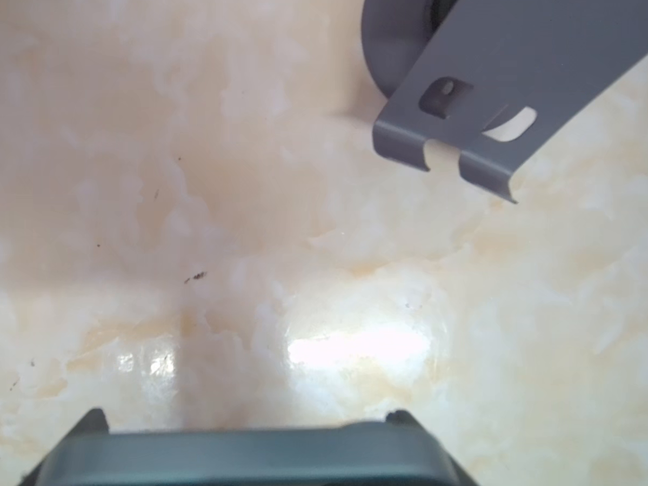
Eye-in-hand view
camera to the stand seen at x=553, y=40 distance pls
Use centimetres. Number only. 11.5
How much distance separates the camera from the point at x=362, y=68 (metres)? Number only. 0.150
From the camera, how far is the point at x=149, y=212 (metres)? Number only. 0.136
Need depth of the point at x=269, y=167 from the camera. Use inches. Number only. 5.8
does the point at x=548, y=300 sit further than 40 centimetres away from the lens No
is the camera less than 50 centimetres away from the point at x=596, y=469 Yes
